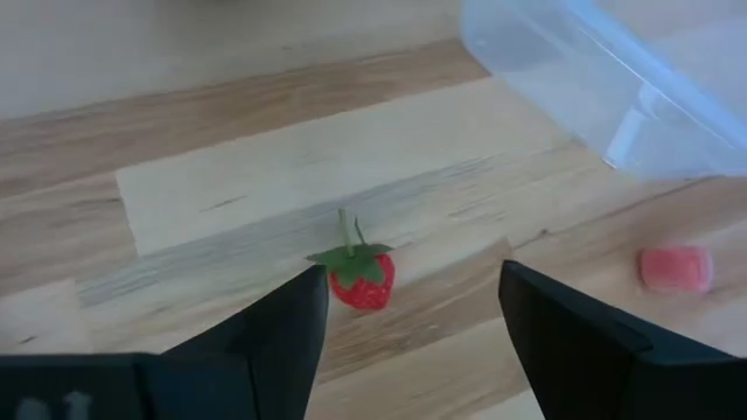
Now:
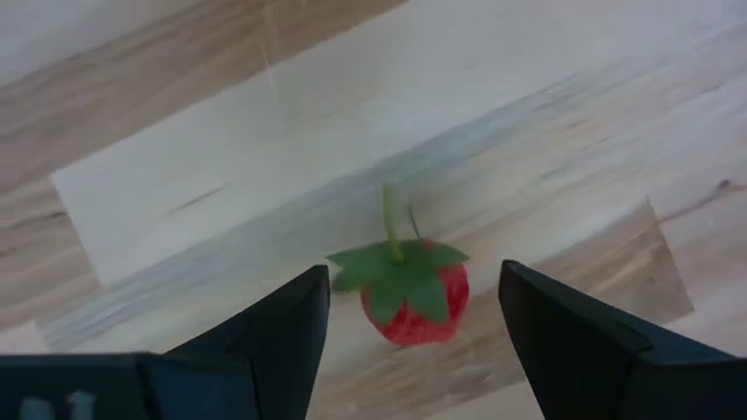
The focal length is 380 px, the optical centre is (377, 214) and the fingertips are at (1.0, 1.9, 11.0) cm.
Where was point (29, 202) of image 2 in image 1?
[92, 188]
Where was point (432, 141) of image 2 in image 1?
[383, 186]
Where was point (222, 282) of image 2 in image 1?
[233, 261]
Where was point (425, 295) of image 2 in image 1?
[371, 272]
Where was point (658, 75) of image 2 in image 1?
[518, 165]
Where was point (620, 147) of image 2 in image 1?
[493, 203]
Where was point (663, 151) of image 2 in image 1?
[515, 208]
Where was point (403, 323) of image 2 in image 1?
[358, 292]
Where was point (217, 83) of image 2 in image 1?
[252, 129]
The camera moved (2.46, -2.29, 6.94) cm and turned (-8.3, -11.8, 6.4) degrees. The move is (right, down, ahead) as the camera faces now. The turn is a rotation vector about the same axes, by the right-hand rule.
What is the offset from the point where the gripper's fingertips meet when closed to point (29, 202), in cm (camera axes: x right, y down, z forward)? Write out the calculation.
Match in image 1: (92, 188)
Lens distortion: small
With the camera's turn undone = (92, 188) rotated by (8.3, 11.8, -6.4) degrees = (193, 163)
Shift in x = 193 - 29 = 164 px
Pixels from centre = 193 - 377 = -184 px
Depth = (focal length × move right - pixels from centre × move ahead) / shift = (380 × 2.46 - (-184) × 6.94) / 164 = (934.8 - (-1276.96)) / 164 = 2211.76 / 164 = 13.5 cm
Right of the camera = (x - centre x) × depth / focal length = (29 - 377) × 13.5 / 380 = -12.4 cm
Down from the camera = (y - centre y) × depth / focal length = (202 - 214) × 13.5 / 380 = -0.4 cm
From the fingertips = (right, down, depth) - fingertips = (-12.4, -0.4, 13.5) - (1.0, 1.9, 11.0) = (-13.4, -2.3, 2.5) cm
Between the fingers? no
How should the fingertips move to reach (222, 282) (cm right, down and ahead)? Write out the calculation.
Match in image 1: (233, 261)
Lens distortion: small
With the camera's turn undone = (233, 261) rotated by (8.3, 11.8, -6.4) degrees = (321, 215)
Shift in x = 321 - 222 = 99 px
Pixels from centre = 321 - 377 = -56 px
Depth = (focal length × move right - pixels from centre × move ahead) / shift = (380 × 2.46 - (-56) × 6.94) / 99 = (934.8 - (-388.64)) / 99 = 1323.44 / 99 = 13.4 cm
Right of the camera = (x - centre x) × depth / focal length = (222 - 377) × 13.4 / 380 = -5.5 cm
Down from the camera = (y - centre y) × depth / focal length = (282 - 214) × 13.4 / 380 = 2.4 cm
From the fingertips = (right, down, depth) - fingertips = (-5.5, 2.4, 13.4) - (1.0, 1.9, 11.0) = (-6.5, 0.5, 2.4) cm
Between the fingers? no
